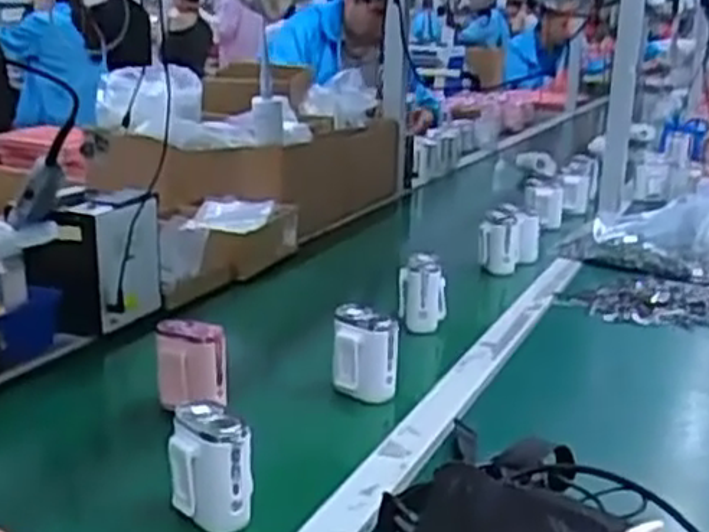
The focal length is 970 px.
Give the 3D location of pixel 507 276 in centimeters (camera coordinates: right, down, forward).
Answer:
(22.7, 1.6, 145.2)

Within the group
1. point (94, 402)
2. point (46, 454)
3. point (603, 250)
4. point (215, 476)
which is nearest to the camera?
point (215, 476)

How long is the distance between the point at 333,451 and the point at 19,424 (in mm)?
319

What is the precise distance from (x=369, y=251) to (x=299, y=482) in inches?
27.47

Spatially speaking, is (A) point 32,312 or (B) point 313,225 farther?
(B) point 313,225

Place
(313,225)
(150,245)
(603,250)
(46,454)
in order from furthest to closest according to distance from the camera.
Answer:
(313,225) → (603,250) → (150,245) → (46,454)

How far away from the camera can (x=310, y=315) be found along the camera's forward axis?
1.530m

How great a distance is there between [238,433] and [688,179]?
57.60 inches

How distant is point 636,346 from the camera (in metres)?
1.182

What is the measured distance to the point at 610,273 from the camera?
144.6cm

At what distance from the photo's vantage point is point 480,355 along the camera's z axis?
42.63 inches

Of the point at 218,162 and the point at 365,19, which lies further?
the point at 365,19

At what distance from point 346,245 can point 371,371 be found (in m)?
0.651

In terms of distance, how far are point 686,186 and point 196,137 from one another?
955mm

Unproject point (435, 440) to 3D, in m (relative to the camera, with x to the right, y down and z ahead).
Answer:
(0.072, 0.154, 0.850)

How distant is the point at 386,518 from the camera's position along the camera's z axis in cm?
69.5

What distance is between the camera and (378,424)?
3.205 ft

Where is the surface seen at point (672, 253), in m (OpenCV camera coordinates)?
(0.467, -0.017, 1.456)

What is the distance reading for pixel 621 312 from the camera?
125.5cm

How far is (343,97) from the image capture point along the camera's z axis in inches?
74.78

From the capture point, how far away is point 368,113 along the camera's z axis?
1.962 metres

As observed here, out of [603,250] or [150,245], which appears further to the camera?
[603,250]

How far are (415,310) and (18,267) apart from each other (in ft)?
1.511
